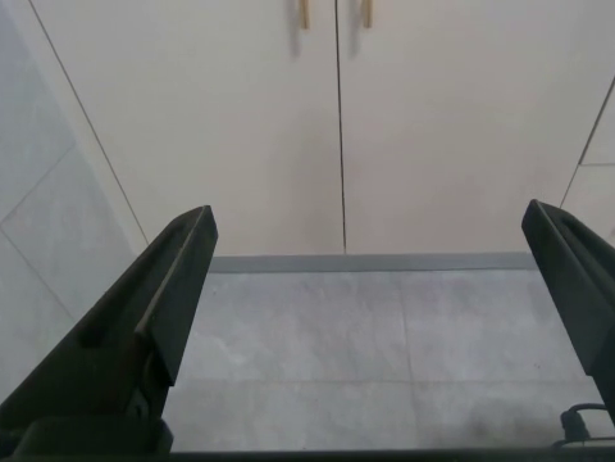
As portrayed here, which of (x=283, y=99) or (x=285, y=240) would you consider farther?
(x=285, y=240)

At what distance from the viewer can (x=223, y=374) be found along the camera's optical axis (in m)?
0.839

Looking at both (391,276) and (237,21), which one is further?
(391,276)

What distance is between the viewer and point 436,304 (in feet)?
2.969

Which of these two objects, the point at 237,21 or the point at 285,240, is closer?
the point at 237,21

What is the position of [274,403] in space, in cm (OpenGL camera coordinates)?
(-6.0, -32.4, -77.9)

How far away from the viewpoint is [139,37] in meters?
0.588

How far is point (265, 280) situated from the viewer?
1026 millimetres

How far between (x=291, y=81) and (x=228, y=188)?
24.1 centimetres

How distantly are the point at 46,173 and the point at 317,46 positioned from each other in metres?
0.439

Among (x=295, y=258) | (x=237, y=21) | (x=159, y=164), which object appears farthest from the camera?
(x=295, y=258)

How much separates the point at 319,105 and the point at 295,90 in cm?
4.4

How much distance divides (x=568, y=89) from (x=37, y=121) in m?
0.784

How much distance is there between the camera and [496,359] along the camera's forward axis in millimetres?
784

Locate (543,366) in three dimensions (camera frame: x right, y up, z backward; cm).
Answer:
(46.0, -26.3, -76.0)

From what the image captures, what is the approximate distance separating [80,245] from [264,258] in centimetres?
39.7

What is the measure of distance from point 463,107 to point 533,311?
498 mm

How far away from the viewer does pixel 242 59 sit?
1.967 ft

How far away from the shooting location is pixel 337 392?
2.559ft

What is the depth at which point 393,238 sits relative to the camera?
844 mm

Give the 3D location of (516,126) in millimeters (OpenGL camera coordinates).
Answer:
(340, 170, -642)

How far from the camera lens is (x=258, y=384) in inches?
32.01

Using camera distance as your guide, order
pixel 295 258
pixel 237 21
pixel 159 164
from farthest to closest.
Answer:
1. pixel 295 258
2. pixel 159 164
3. pixel 237 21
